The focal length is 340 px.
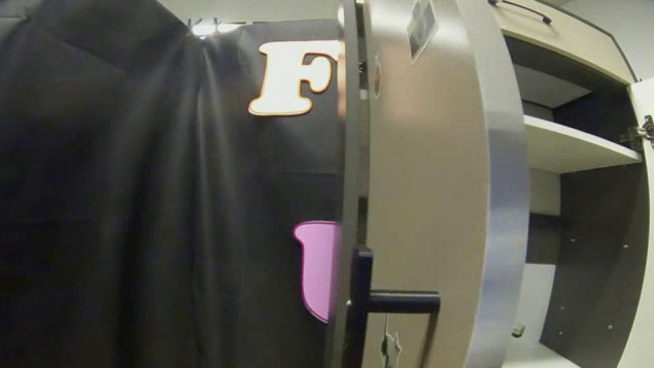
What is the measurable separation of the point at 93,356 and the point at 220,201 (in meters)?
0.571

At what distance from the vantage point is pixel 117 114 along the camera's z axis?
0.571 m

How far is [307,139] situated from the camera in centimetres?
92.6

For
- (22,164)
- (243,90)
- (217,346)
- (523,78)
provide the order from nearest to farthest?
(22,164), (523,78), (217,346), (243,90)

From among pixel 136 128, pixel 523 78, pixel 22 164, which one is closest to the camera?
pixel 22 164

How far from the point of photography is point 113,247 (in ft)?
1.770

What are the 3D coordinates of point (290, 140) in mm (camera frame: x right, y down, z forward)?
(-98, -141, 925)

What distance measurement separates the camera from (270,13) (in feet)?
3.313

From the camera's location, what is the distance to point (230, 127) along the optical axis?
3.041ft

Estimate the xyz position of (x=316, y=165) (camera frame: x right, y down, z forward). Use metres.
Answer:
(-0.027, -0.059, 0.913)

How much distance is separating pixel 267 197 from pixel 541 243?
70.7 centimetres

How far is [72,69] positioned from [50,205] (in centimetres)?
28.0

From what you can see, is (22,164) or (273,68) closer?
(22,164)

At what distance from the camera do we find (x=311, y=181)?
905mm

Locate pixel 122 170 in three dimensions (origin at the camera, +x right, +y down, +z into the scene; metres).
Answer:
(-0.415, -0.055, 0.589)

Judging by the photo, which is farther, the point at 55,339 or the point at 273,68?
the point at 273,68

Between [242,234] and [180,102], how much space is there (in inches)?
18.28

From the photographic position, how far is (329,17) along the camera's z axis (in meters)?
1.032

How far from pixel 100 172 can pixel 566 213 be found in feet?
3.148

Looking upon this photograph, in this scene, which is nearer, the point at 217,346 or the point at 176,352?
the point at 176,352

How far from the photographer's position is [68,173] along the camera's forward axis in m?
0.433

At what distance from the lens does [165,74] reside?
754 millimetres

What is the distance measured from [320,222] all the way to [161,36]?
709 mm
